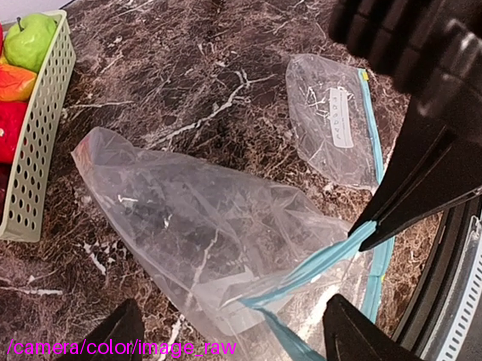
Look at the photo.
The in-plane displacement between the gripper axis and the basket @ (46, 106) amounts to 21.1 cm to the left and 2.5 cm up.
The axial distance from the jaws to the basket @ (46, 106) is 22.3 cm.
